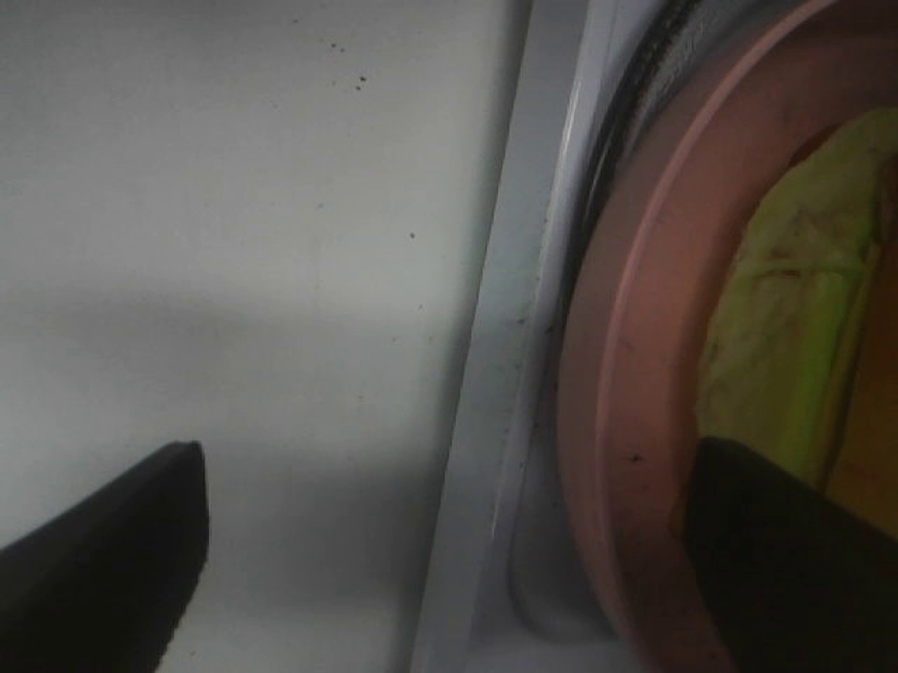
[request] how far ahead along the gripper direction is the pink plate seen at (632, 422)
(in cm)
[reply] 6.3 centimetres
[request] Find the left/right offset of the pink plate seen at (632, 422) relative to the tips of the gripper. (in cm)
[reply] 5.0 centimetres to the right
